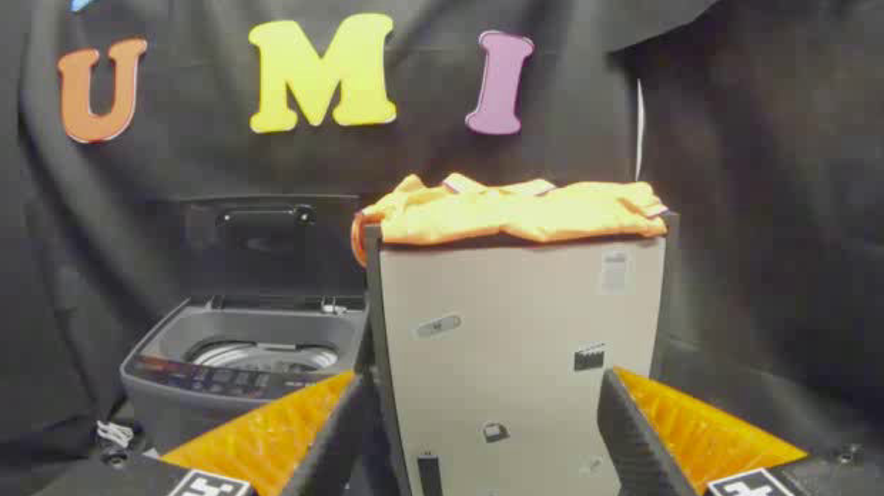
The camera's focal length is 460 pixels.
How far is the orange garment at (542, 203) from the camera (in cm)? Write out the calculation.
True size ~ 36.3 cm
Opposite edges: (352, 223), (653, 193)
Apparent size = sqrt((653 - 352)**2 + (223 - 193)**2) = 302 px
Depth = focal length * true size / apparent size = 460 * 36.3 / 302 = 55.3 cm
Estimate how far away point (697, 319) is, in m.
0.96
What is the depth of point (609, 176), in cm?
114.1
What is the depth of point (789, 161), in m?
0.66
